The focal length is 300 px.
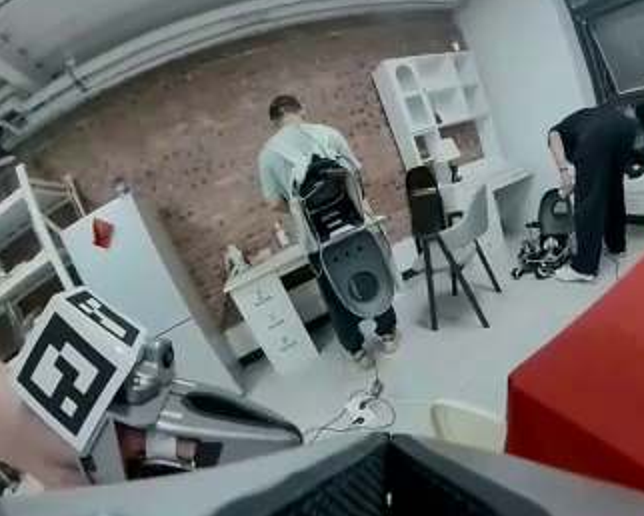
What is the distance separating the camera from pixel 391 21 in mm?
2564

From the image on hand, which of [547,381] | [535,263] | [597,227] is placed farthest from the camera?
[535,263]

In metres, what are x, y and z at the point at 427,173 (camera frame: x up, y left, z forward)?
(0.712, -0.835, 2.342)

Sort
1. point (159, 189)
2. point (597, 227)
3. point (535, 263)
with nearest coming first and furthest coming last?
point (597, 227), point (535, 263), point (159, 189)

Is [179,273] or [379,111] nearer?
[179,273]

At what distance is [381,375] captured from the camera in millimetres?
1623

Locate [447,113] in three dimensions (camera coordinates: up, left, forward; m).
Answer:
(1.406, -1.127, 2.588)

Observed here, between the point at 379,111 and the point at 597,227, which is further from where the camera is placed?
the point at 379,111

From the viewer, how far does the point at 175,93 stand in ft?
7.515

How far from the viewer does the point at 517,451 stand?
0.822ft

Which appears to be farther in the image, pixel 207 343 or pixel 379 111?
pixel 379 111

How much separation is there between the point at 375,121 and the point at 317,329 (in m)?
1.943

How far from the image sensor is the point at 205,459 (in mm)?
173

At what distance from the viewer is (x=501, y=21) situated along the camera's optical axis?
7.221 feet

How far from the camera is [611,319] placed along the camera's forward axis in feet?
0.825

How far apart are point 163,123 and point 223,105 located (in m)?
0.493

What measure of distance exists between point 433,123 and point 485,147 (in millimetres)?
837

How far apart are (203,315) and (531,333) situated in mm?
2188

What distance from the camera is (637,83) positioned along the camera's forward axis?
1.591 m

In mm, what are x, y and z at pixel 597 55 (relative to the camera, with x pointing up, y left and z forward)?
(1948, -2325, 1777)

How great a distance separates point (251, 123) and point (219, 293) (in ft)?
4.626

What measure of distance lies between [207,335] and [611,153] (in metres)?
2.839

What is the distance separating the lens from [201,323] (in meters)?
2.025
